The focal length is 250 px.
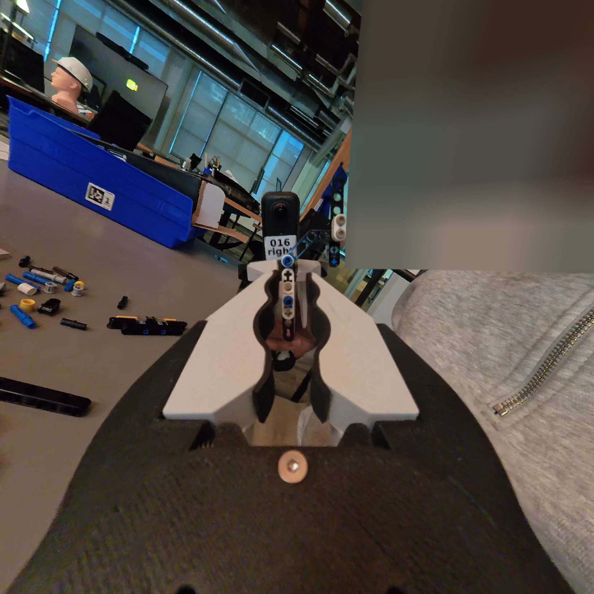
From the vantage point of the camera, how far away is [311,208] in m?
2.57

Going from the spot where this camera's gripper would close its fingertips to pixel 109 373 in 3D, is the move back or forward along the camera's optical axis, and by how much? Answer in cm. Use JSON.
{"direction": "forward", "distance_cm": 2.8}

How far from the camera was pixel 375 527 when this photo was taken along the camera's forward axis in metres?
0.04

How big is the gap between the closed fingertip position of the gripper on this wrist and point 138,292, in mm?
228

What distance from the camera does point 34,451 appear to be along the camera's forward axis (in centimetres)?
12.2

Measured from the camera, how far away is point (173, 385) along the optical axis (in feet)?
0.23

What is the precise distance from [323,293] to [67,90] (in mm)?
3300

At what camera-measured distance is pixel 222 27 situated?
12.823ft

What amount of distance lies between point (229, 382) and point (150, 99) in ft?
21.81

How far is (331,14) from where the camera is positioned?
2248 mm

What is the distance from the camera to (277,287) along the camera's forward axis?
12.4cm

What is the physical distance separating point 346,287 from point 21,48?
475.1 centimetres

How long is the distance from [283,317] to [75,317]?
184 mm

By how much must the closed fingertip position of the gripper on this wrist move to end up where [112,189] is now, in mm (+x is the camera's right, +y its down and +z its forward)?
(-310, -166, 267)

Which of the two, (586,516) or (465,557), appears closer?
(465,557)

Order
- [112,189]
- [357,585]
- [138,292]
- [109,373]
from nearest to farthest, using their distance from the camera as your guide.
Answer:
1. [357,585]
2. [109,373]
3. [138,292]
4. [112,189]

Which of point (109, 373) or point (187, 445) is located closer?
point (187, 445)

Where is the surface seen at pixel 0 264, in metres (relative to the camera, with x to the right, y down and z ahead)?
(-0.256, -0.028, 0.215)

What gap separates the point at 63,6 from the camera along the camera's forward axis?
177.06 inches

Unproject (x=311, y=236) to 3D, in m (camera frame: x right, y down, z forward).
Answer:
(0.009, -0.038, 0.159)

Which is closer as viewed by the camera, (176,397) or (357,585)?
(357,585)

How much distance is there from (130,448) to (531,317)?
220 mm

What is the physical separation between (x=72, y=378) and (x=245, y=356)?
0.517 ft

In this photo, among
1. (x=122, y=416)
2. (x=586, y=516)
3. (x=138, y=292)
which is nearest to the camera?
(x=122, y=416)

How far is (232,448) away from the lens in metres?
0.05

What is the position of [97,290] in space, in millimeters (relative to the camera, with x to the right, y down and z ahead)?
(-203, -6, 253)

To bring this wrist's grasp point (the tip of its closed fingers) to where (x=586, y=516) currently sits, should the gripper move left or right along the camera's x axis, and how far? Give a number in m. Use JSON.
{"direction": "right", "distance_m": 0.115}
